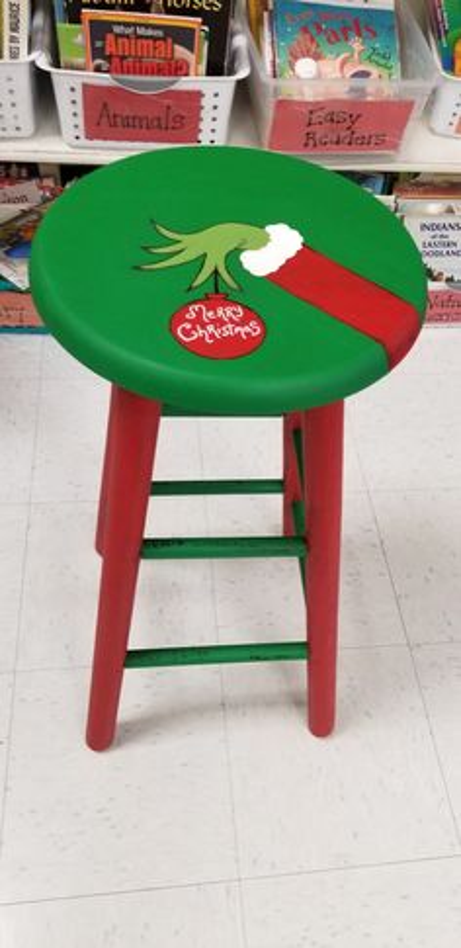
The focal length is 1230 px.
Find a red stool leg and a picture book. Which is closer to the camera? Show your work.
Red stool leg: at (122, 552), depth ≈ 121.6 cm
Picture book: at (141, 43), depth ≈ 160.2 cm
Compare the depths: 121.6 < 160.2
Closer to the camera: red stool leg
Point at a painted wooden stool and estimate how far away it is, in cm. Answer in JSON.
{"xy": [225, 346], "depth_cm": 104.9}
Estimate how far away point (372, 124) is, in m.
1.713
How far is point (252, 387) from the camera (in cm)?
102.9
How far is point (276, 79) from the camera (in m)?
1.664
